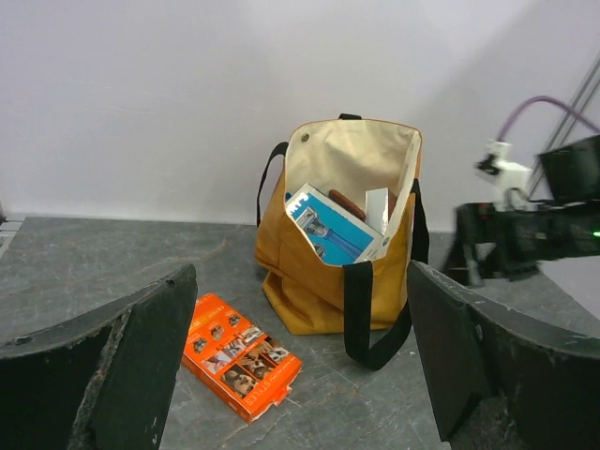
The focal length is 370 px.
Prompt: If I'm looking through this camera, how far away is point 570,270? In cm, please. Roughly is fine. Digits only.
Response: 86

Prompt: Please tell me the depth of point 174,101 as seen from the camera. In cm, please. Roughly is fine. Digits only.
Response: 64

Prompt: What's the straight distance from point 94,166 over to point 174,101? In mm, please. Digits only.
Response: 189

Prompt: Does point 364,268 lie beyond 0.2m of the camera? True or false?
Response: true

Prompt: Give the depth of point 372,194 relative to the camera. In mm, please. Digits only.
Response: 608

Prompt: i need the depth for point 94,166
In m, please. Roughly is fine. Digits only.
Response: 0.66

